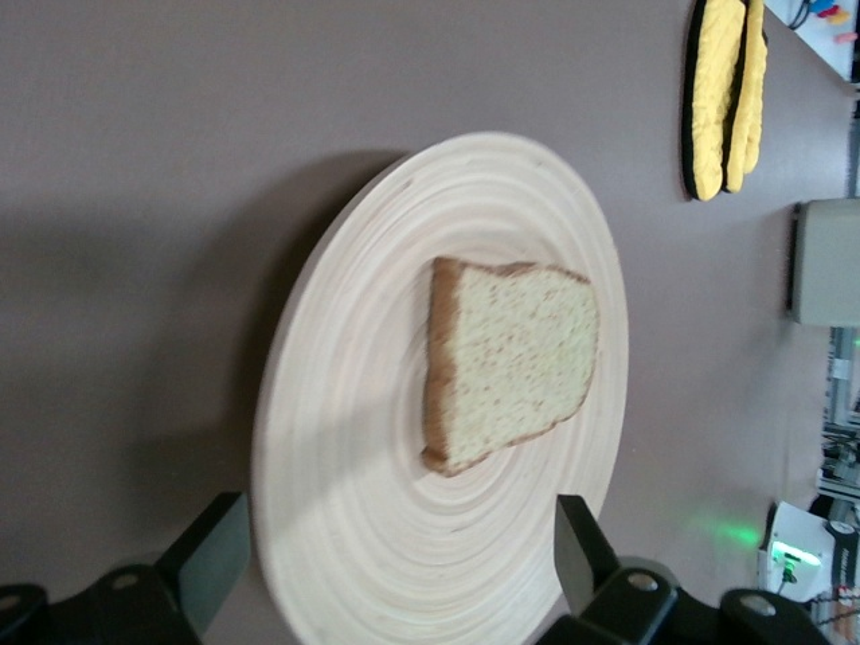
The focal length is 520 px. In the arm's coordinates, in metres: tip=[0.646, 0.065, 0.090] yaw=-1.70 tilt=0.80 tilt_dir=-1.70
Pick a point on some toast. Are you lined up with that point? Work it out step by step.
Toast: pixel (518, 356)
Where the gripper would land if it went straight down: (298, 477)
Offset right in the image: about 0.148 m
Offset up in the image: about 0.032 m
Image right, in the arm's axes = (cos(yaw), sin(yaw)) = (cos(-1.70), sin(-1.70)) = (-0.129, -0.992)
Image up, in the arm's axes = (-sin(yaw), cos(yaw)) = (0.992, -0.129)
Move = offset right * image right + offset up * image up = 0.148 * (-0.129, -0.992) + 0.032 * (0.992, -0.129) = (0.013, -0.151) m
Target = tip + move = (0.646, 0.065) + (0.013, -0.151) = (0.659, -0.086) m
Distance to move = sqrt(0.013^2 + (-0.151)^2) = 0.152 m
Lined up (within 0.02 m)? 0.152 >= 0.02, so no
